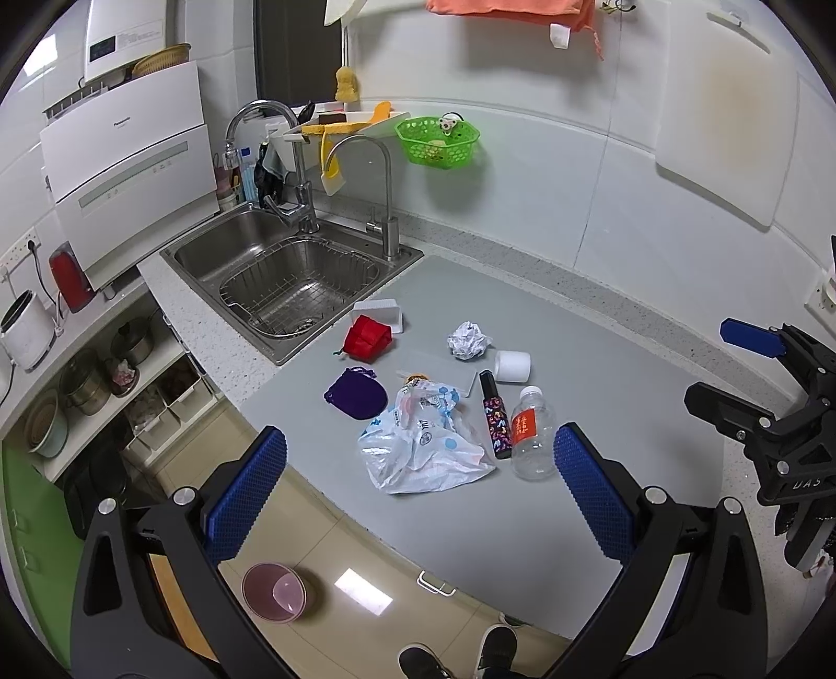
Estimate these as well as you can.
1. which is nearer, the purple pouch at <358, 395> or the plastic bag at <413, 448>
The plastic bag is nearer the lens.
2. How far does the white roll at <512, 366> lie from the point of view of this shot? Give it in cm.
Looks like 42.6 cm.
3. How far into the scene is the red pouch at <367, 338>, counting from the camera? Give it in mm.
Around 453 mm.
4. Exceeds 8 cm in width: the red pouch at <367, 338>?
No.
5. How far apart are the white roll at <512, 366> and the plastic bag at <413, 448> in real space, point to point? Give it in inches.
It comes to 7.1 in.
